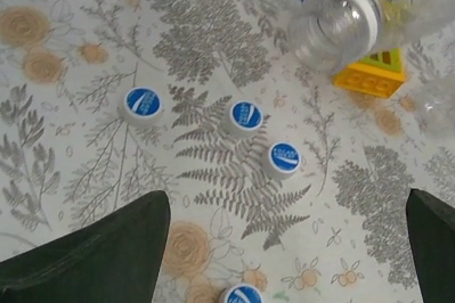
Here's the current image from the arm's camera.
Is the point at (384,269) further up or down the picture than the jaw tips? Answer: down
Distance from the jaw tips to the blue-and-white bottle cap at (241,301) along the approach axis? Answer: 3.1cm
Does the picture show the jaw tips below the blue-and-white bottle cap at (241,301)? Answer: no
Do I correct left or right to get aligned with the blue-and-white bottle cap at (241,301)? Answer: left
